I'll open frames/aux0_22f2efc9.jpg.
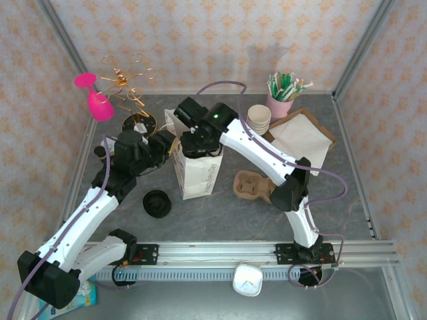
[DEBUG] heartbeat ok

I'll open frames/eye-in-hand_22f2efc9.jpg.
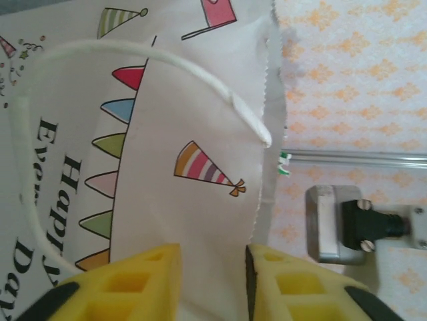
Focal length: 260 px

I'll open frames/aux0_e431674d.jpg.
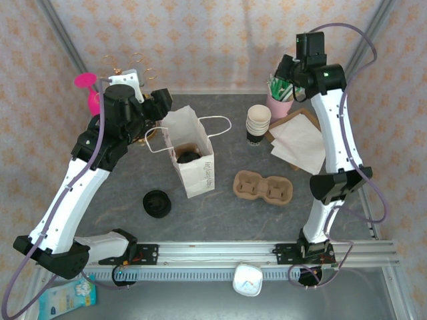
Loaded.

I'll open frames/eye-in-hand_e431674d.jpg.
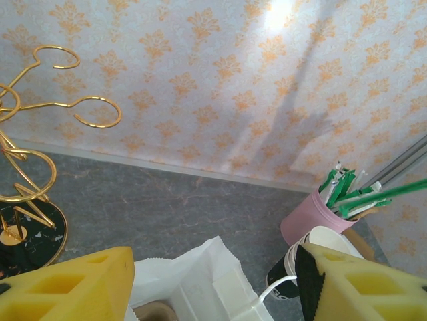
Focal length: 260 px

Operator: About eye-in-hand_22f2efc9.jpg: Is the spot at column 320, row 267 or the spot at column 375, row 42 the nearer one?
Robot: The spot at column 320, row 267
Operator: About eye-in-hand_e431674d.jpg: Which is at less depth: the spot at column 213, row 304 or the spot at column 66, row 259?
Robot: The spot at column 213, row 304
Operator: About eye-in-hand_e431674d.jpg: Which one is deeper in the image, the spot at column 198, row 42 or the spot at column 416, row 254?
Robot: The spot at column 416, row 254
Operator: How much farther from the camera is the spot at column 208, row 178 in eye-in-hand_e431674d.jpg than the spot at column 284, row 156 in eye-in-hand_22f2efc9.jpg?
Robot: 0.128 m
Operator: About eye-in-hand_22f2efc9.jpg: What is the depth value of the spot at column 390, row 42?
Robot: 0.503 m
